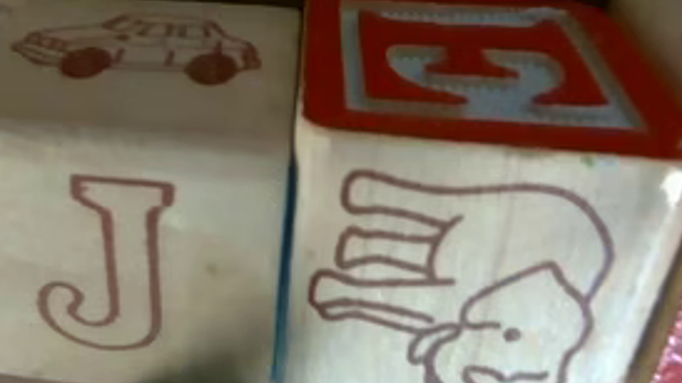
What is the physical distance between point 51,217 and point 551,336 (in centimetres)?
4.2

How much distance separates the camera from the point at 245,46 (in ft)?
0.247

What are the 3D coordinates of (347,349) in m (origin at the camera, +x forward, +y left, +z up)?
(0.072, 0.000, -0.013)

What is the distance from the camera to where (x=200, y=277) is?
0.069m

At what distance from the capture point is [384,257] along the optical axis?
0.217ft

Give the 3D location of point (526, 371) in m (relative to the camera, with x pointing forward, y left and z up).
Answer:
(0.073, -0.015, -0.015)

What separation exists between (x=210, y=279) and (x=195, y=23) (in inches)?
1.03

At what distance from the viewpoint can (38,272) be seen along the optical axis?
68 millimetres

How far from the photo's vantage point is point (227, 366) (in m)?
0.075

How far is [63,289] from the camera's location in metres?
0.069

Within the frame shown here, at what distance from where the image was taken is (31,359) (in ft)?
0.244

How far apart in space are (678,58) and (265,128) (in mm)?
35

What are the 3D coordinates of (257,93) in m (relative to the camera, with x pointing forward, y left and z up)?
(0.069, 0.007, 0.008)

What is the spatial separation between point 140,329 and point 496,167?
3.4 centimetres

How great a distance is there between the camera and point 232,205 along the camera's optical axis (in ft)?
0.211

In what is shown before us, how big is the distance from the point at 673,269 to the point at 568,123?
15 mm

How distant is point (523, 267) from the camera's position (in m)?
0.067

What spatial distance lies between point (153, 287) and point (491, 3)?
4.2 centimetres
